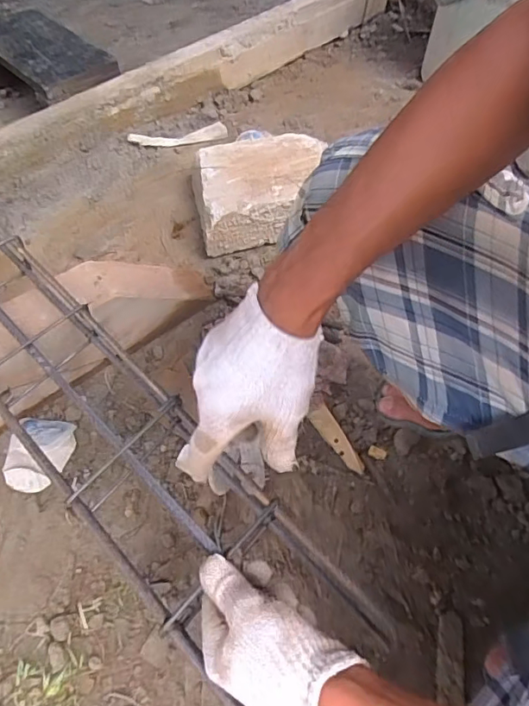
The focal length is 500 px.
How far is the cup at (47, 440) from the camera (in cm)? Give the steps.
Edges: (34, 417), (34, 494)
Physical size ≈ 10.0 cm
Apparent size = 494 - 417 = 77 px
Depth = focal length * physical size / apparent size = 500 * 10.0 / 77 = 64.9 cm
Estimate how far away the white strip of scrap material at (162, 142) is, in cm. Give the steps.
Edges: (131, 144), (228, 130)
Physical size ≈ 21.4 cm
Apparent size = sqrt((228 - 131)^2 + (144 - 130)^2) = 98 px
Depth = focal length * physical size / apparent size = 500 * 21.4 / 98 = 109.2 cm
